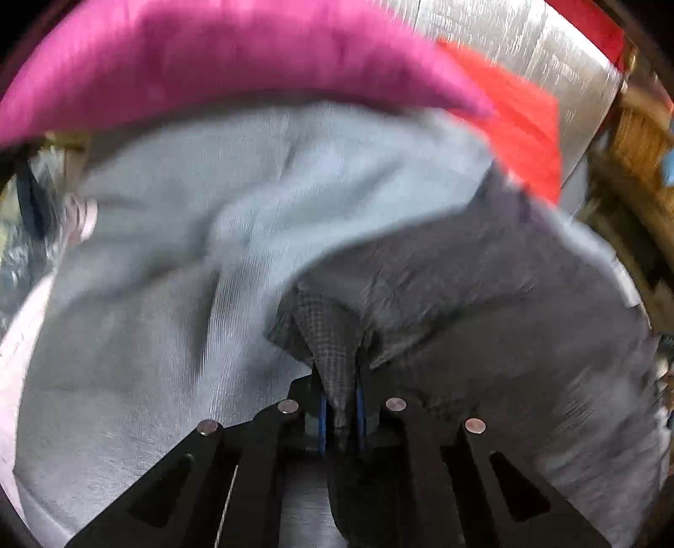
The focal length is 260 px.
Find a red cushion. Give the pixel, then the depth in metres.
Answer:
(522, 127), 0.411 metres

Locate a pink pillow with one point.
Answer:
(211, 63)

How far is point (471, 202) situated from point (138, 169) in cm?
31.2

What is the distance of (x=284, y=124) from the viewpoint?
187mm

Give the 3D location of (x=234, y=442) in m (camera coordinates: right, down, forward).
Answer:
(-0.033, 0.048, 0.068)

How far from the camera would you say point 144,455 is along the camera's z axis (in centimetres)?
8.2

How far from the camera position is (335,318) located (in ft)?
0.387

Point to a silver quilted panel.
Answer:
[527,47]

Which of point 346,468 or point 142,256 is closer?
point 346,468

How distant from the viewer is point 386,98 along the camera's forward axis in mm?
182

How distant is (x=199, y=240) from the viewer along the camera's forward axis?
17.2cm

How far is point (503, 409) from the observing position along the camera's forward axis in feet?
0.317

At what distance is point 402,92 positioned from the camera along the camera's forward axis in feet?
0.554

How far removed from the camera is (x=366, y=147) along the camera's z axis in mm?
206

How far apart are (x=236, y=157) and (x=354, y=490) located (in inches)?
9.22

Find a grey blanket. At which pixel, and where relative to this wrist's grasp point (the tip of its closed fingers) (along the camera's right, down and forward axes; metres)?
(169, 295), offset (-0.102, -0.033, 0.004)

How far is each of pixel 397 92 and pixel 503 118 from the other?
0.467m

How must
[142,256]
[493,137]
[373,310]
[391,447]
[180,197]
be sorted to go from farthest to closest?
[493,137]
[180,197]
[142,256]
[373,310]
[391,447]

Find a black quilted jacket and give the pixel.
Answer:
(506,304)

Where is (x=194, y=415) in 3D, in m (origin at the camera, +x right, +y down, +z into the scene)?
(-0.069, 0.059, 0.102)

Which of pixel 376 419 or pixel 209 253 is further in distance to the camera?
pixel 209 253

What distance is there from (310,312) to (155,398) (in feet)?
0.322

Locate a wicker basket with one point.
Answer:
[636,139]
